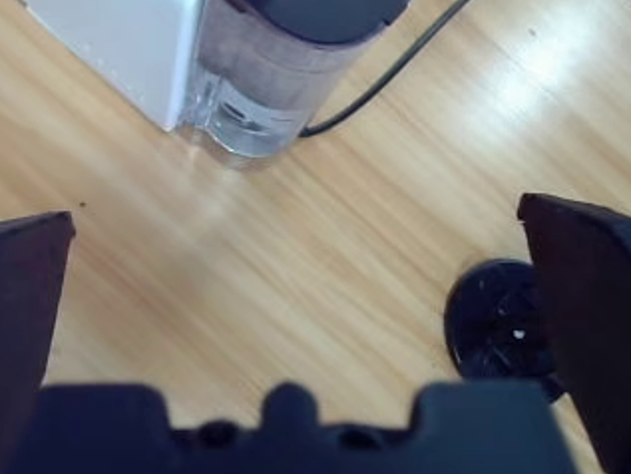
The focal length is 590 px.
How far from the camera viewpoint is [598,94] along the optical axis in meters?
0.53

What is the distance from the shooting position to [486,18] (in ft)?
1.69

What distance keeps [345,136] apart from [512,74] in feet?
0.56

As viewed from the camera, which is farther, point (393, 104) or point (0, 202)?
point (393, 104)

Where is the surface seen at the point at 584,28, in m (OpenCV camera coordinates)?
(0.242, -0.188, 0.548)

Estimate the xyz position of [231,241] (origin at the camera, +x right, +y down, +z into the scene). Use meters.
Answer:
(-0.057, 0.003, 0.397)

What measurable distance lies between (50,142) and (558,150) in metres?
0.39

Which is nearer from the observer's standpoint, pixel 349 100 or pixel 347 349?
pixel 347 349

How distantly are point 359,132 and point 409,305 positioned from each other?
13.4 cm

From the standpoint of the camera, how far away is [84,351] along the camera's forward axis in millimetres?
350

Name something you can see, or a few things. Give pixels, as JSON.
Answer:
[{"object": "cable", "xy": [446, 16]}]

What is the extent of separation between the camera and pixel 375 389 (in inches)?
15.85

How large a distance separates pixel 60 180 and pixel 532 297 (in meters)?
0.34

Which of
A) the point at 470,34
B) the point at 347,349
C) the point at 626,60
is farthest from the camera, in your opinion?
the point at 626,60

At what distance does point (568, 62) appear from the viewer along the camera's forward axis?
532 millimetres

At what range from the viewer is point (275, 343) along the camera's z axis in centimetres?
38.9

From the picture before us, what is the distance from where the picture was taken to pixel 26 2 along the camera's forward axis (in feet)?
1.27

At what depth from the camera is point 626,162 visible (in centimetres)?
52.3
